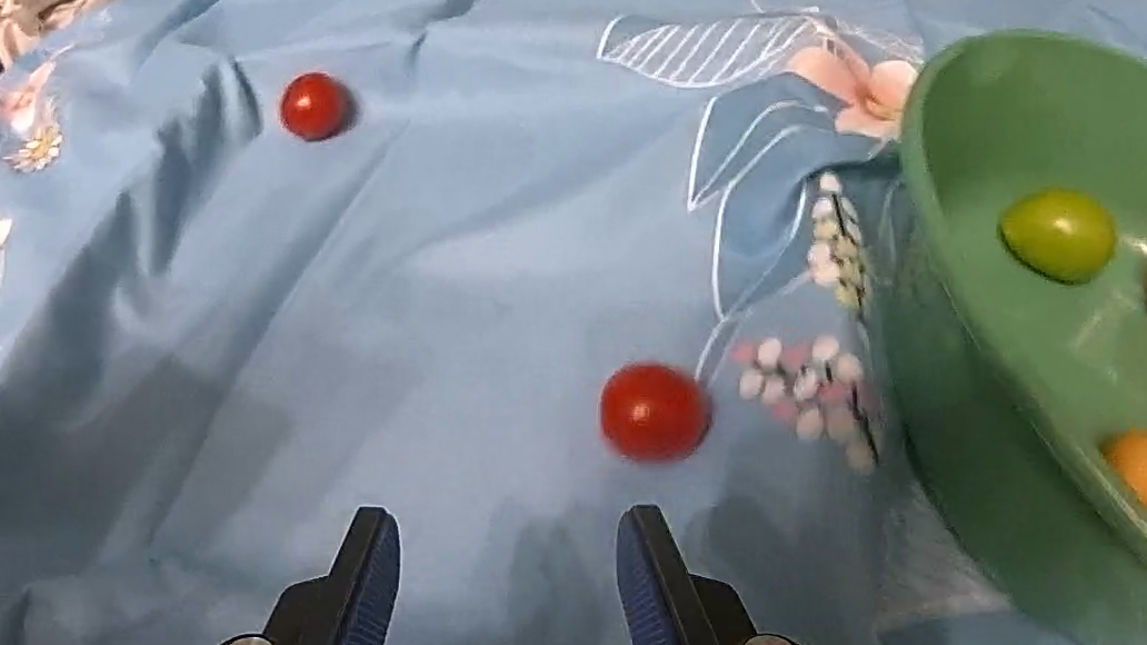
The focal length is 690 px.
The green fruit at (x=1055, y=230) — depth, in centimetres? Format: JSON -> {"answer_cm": 17.9}
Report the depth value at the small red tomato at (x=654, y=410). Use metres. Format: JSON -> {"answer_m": 0.172}
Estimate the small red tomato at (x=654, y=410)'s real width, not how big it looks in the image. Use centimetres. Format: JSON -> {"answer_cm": 2.9}
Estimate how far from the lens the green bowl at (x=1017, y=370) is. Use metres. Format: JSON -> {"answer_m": 0.096}
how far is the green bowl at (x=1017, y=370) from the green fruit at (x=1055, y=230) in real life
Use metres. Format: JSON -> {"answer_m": 0.137}
